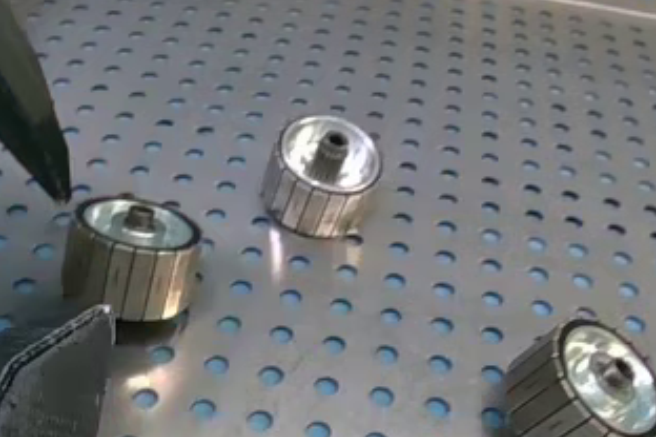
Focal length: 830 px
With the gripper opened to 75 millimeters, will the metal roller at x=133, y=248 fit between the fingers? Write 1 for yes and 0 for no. 1
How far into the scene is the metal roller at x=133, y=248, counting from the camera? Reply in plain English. In camera coordinates, the metal roller at x=133, y=248 has a depth of 214 millimeters.
